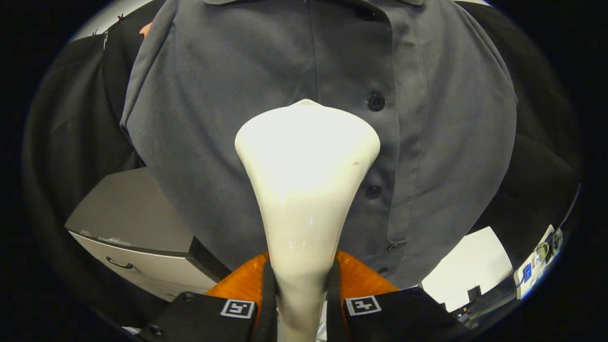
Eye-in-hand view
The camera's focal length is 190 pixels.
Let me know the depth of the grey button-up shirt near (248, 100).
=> 0.147 m
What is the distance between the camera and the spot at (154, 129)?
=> 0.157 m
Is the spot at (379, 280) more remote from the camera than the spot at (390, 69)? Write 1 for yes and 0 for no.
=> 0
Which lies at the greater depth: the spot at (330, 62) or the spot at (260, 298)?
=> the spot at (330, 62)
